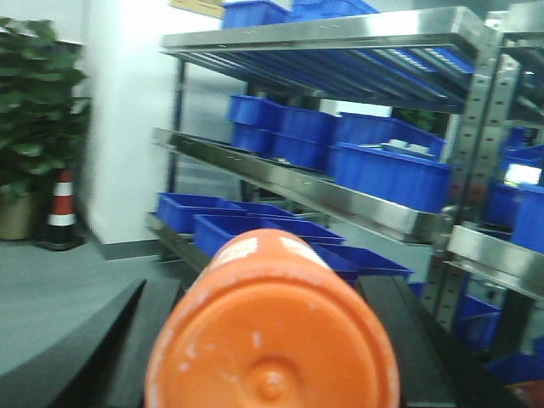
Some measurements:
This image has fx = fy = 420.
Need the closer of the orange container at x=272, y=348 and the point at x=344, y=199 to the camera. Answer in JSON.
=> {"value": "orange container at x=272, y=348"}
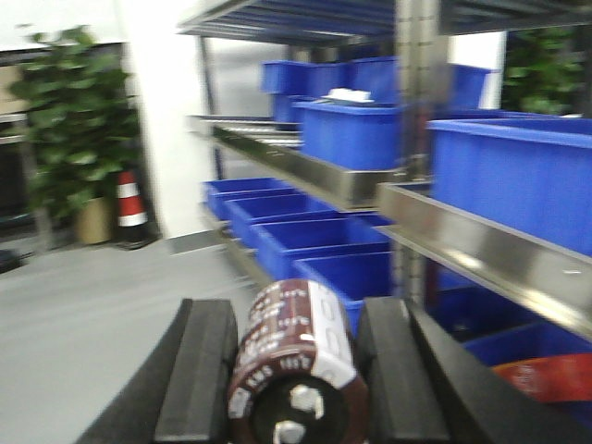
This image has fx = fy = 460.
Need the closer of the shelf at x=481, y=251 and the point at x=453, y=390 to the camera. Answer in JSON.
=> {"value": "point at x=453, y=390"}
